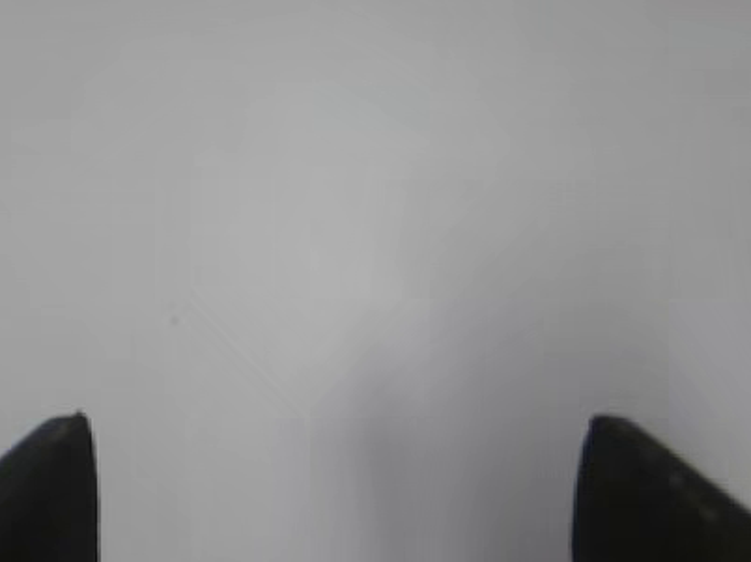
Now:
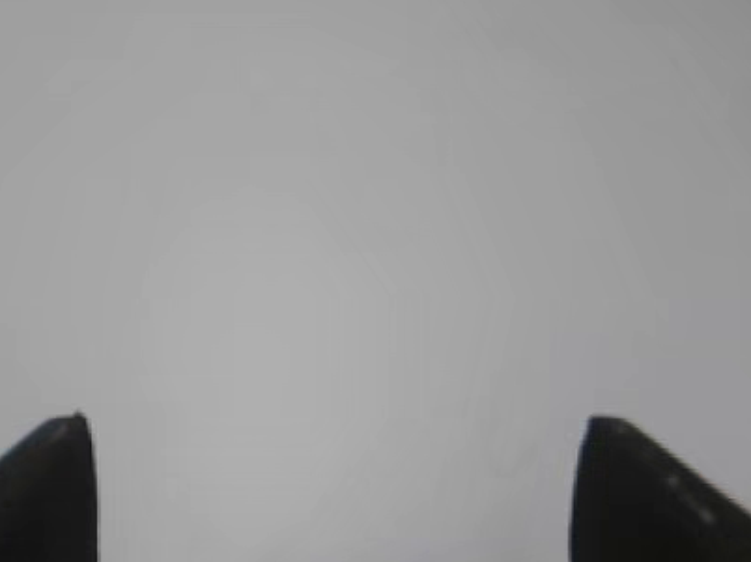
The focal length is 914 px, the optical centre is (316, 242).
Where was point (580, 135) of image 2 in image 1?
[510, 303]
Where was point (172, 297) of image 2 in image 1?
[127, 560]
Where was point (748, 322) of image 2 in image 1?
hidden
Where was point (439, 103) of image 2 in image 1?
[356, 288]
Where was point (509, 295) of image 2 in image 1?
[458, 509]
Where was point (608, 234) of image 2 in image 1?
[552, 421]
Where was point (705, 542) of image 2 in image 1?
on the gripper
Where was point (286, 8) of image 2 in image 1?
[175, 197]
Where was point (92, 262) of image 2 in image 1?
hidden
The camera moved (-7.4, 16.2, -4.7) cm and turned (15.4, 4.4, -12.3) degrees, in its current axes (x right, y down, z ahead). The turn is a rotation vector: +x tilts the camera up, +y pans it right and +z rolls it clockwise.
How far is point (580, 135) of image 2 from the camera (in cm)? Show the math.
Same point in image 1: (510, 303)
Lens distortion: small
Corrected for the turn = (510, 303) rotated by (-15.4, -4.4, 12.3) degrees = (402, 592)
Shift in y = 592 - 135 = 457 px
Pixels from centre = 592 - 242 = 350 px
Depth = (focal length * move down - pixels from centre * move ahead) / shift = (914 * 16.2 - 350 * (-4.7)) / 457 = (14806.8 - (-1645)) / 457 = 16451.8 / 457 = 36.0 cm
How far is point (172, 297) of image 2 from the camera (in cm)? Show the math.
Same point in image 1: (127, 560)
Lens distortion: small
Corrected for the turn = (127, 560) rotated by (-15.4, -4.4, 12.3) degrees = (-84, 815)
Shift in y = 815 - 297 = 518 px
Pixels from centre = 815 - 242 = 573 px
Depth = (focal length * move down - pixels from centre * move ahead) / shift = (914 * 16.2 - 573 * (-4.7)) / 518 = (14806.8 - (-2693.1)) / 518 = 17499.9 / 518 = 33.8 cm
